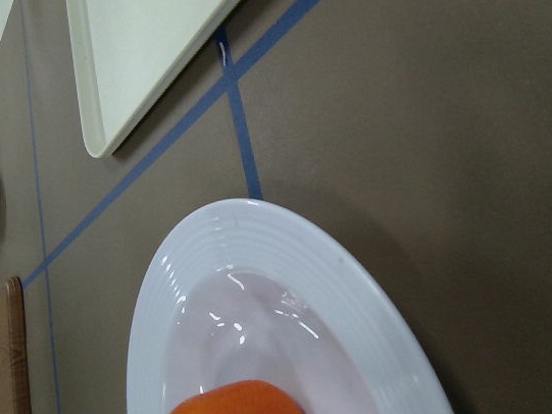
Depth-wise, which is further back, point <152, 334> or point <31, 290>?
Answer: point <31, 290>
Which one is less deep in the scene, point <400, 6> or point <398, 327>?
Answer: point <398, 327>
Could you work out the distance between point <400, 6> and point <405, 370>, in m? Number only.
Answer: 0.132
